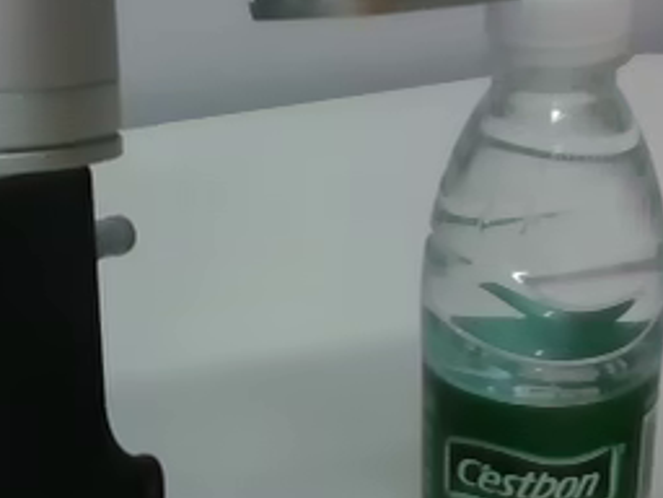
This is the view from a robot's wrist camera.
Operator: In three-dimensional space, how far apart are pixel column 643, row 195 and pixel column 363, row 60?
Robot: 47.8 cm
Operator: i need the depth for pixel column 643, row 195
Robot: 38.1 cm
Operator: is the camera less than 70 cm away from pixel column 325, row 400
Robot: yes
Operator: What is the distance between the camera and pixel column 66, row 63?
Robot: 29.2 cm
Operator: From where this photo was taken, how far away is pixel column 363, row 60?
Robot: 84.8 cm
Operator: Report the depth value at pixel column 578, row 276.
Robot: 37.4 cm
